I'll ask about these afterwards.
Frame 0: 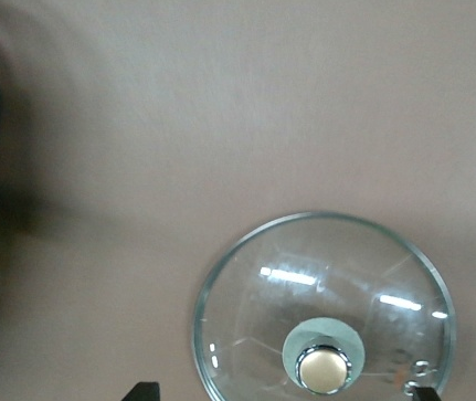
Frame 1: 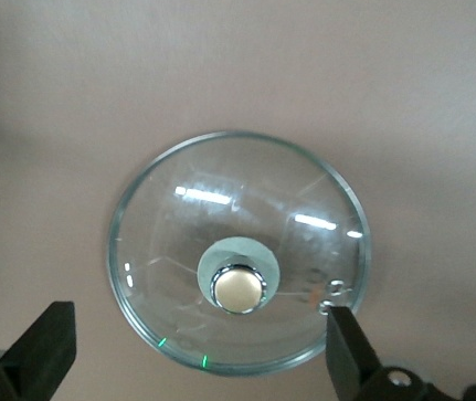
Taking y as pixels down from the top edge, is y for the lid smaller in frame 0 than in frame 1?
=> No
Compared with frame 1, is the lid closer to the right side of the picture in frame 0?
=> Yes
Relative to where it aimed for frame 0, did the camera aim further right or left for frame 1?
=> Right
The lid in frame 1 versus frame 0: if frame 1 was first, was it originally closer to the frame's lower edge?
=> No
